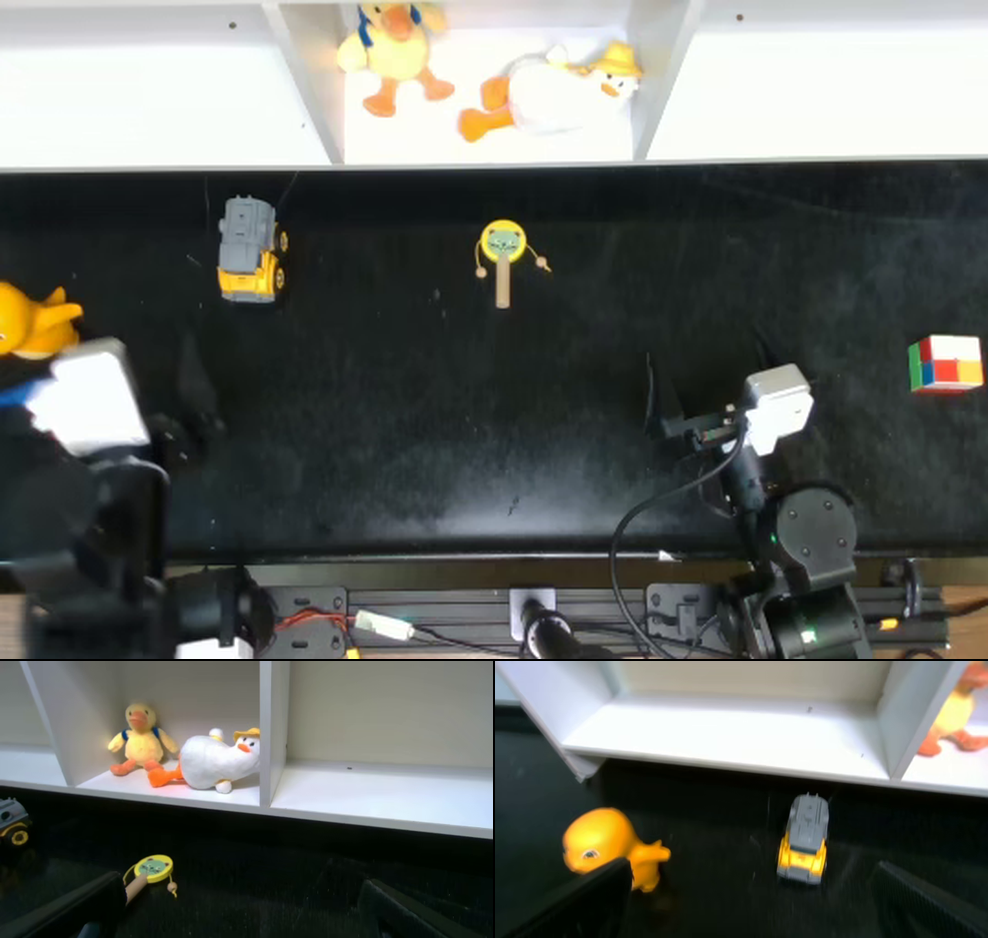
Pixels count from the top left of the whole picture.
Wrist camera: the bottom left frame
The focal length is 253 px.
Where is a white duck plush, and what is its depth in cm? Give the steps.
Location: (219, 762)
Edge pixels: (204, 736), (204, 788)
Size in pixels = 788 - 736 = 52 px
True size ~ 7.4 cm
Depth = focal length * true size / size in pixels = 253 * 7.4 / 52 = 36.0 cm
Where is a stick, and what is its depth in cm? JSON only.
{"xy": [151, 870], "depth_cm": 32.9}
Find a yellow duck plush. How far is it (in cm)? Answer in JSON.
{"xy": [139, 737], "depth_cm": 44.0}
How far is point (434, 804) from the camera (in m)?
0.32
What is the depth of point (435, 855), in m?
0.36
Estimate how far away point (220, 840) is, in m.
0.41
